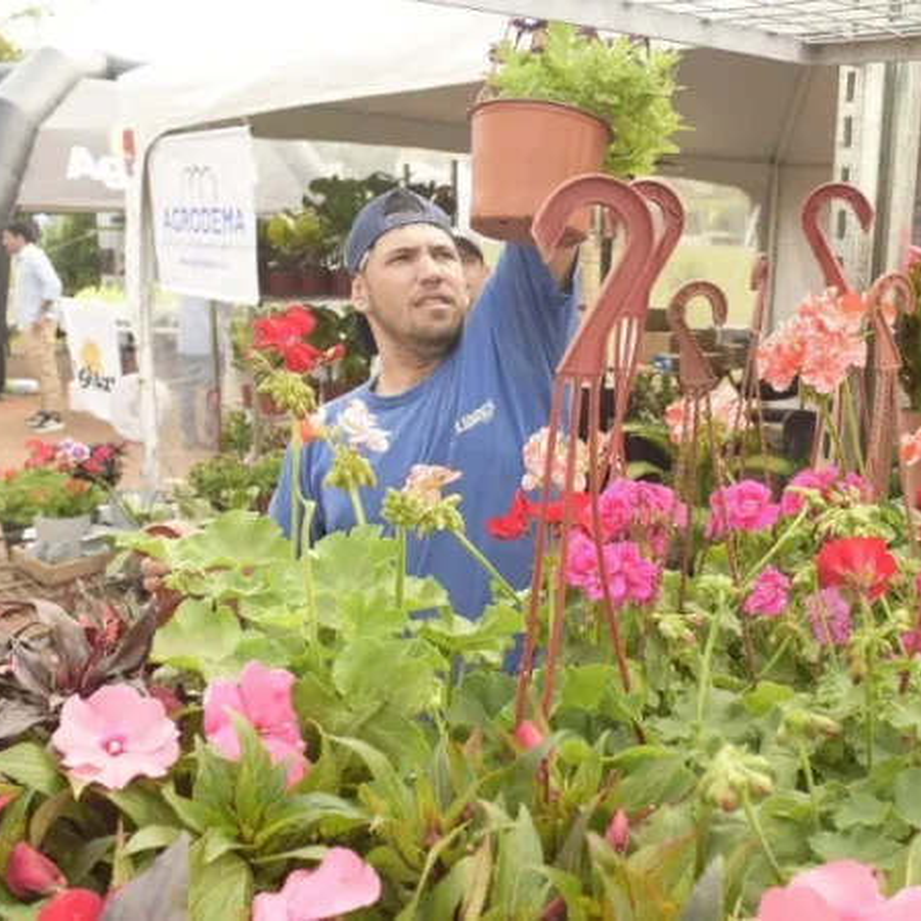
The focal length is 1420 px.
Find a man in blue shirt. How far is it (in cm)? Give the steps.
Pixel: (447, 385)
Opposite edges: (447, 217), (455, 610)
Size in pixels = sqrt((455 - 447)^2 + (610 - 217)^2) = 393 px
Real size ≈ 70.2 cm
Distance from the camera = focal length * real size / size in pixels = 1420 * 70.2 / 393 = 253.6 cm
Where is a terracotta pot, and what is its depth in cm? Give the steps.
Pixel: (529, 162)
Opposite edges: (473, 230), (574, 109)
Size in pixels = sqrt((574 - 473)^2 + (230 - 109)^2) = 158 px
Real size ≈ 21.8 cm
Distance from the camera = focal length * real size / size in pixels = 1420 * 21.8 / 158 = 195.9 cm
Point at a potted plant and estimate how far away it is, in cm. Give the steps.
Pixel: (565, 123)
Opposite edges: (471, 193), (676, 52)
Size in pixels = sqrt((676 - 471)^2 + (193 - 52)^2) = 249 px
Real size ≈ 35.2 cm
Distance from the camera = focal length * real size / size in pixels = 1420 * 35.2 / 249 = 200.7 cm
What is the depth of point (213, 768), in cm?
125.8
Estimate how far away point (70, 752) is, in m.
1.259
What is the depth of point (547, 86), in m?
2.007
